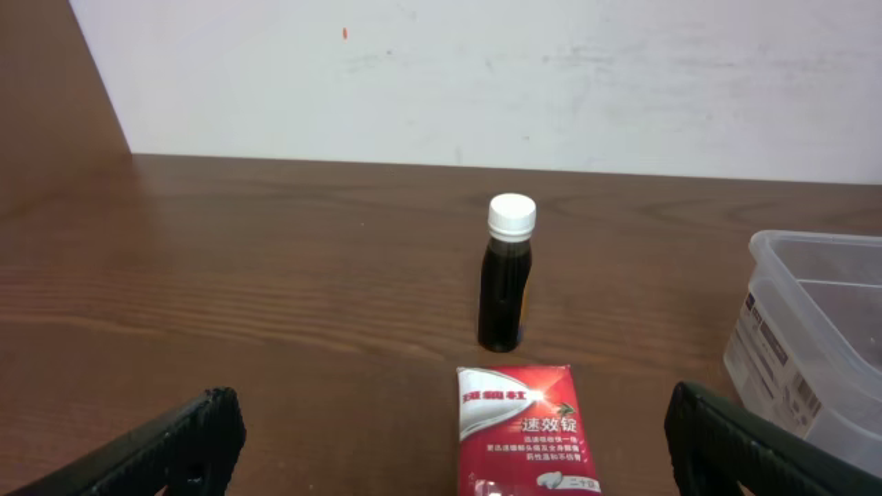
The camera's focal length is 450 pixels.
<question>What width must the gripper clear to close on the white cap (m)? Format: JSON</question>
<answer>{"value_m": 0.029}</answer>
